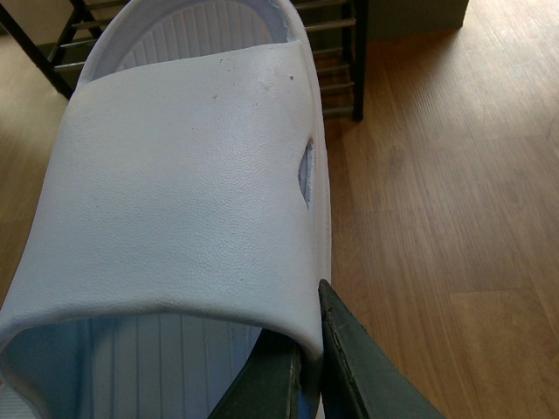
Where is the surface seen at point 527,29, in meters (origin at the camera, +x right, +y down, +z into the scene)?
(0.526, -0.391, 0.731)

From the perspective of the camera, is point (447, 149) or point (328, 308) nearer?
point (328, 308)

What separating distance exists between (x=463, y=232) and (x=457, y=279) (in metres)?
0.078

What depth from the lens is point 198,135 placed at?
0.084m

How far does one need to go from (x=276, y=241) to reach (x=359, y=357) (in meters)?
0.028

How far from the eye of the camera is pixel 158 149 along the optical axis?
0.274 feet

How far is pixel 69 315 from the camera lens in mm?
69

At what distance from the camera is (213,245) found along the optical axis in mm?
70

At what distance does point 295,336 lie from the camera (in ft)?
0.220

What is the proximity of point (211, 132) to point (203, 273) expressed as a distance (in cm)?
3.5

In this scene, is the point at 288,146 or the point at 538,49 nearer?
the point at 288,146

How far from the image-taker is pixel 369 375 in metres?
0.063

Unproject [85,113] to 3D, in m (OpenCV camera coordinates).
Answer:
(-0.054, -0.028, 0.096)

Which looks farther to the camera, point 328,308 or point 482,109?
point 482,109

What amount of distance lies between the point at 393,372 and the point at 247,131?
2.37 inches

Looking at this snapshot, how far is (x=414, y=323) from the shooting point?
470 millimetres

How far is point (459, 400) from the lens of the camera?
0.417 meters

